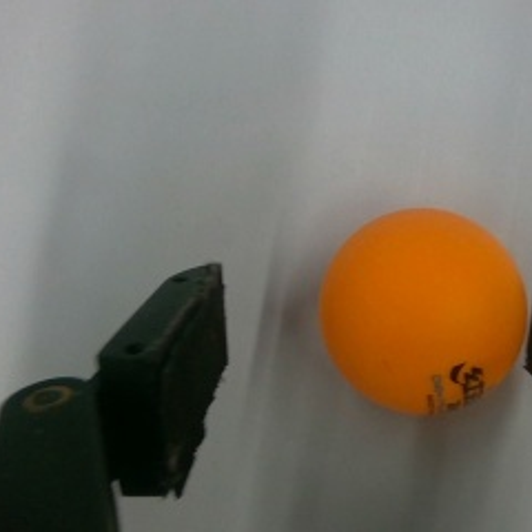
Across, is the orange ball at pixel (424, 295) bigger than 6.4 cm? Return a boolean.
False
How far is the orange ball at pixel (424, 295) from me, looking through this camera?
Approximately 8 cm
